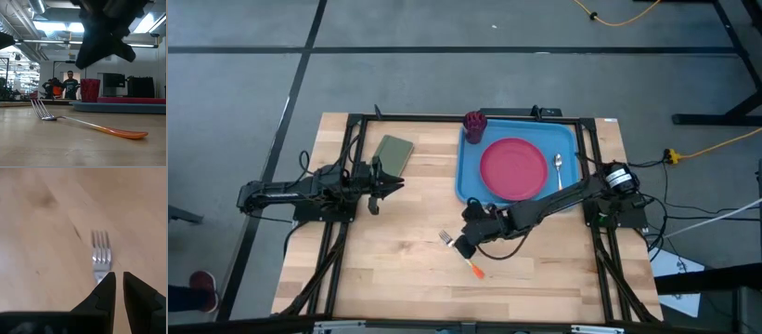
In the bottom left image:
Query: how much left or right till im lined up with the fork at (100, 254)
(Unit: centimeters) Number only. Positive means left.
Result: 1.7
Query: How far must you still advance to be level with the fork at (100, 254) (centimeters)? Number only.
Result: 10.3
